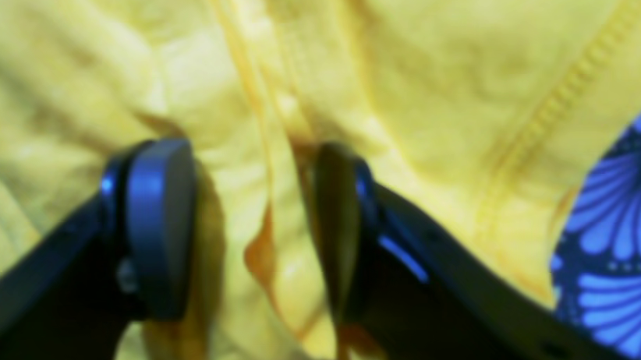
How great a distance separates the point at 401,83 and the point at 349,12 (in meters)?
0.020

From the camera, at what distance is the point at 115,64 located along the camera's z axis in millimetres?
100

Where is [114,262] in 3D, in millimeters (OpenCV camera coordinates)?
(-41, 16, 79)

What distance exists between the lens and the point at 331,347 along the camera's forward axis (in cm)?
9.8

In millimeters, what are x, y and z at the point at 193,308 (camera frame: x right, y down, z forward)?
(-30, 30, 97)

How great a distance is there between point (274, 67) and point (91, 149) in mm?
48

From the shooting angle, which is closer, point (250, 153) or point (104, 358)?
point (104, 358)

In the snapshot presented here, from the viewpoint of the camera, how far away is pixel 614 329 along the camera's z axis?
0.362 ft

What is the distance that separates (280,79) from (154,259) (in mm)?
52

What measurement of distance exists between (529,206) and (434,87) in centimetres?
3.3

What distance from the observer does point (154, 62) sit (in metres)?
0.104

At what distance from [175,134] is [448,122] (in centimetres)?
6.4

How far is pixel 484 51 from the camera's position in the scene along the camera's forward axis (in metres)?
0.098

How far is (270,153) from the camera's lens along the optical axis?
0.102 m

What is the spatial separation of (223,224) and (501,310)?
59mm

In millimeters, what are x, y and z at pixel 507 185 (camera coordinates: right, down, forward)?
(39, 1, 99)

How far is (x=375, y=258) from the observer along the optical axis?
0.281ft

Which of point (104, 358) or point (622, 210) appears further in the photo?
point (622, 210)

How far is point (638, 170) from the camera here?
0.360ft

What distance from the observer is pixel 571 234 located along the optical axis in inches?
4.37
